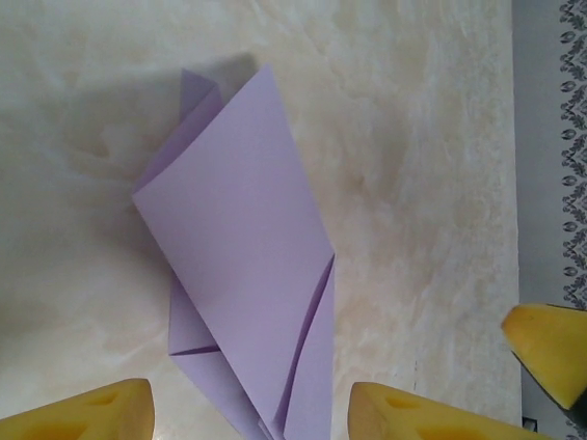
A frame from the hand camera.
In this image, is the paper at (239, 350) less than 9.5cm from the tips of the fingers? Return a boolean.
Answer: True
